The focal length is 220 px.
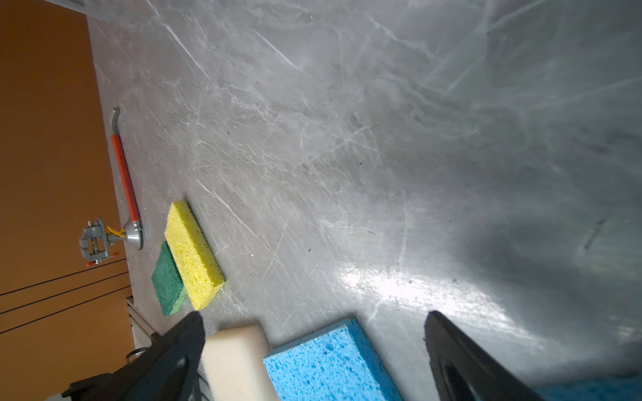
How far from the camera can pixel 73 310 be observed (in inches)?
21.87

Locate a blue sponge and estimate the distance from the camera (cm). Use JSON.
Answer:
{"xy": [330, 364], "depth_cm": 16.6}

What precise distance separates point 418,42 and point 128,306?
2.827 feet

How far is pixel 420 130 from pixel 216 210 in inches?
9.15

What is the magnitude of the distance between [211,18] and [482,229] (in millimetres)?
292

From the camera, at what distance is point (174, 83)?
0.30m

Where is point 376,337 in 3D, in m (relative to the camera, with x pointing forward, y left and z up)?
(0.156, -0.043, -0.092)

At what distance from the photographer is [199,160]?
28.0 cm

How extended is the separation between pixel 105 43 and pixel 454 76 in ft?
2.18

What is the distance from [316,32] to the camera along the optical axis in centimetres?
15.5

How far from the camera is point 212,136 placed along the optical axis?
0.836ft

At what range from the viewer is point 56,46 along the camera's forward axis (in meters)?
0.52

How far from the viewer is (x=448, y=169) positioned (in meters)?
0.12

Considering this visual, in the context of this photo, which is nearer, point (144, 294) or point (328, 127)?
point (328, 127)

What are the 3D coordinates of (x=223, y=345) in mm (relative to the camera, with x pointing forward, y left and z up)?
(246, 99, -152)

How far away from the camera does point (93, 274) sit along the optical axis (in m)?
0.58

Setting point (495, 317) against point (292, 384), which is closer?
point (495, 317)

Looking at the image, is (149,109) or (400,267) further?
(149,109)
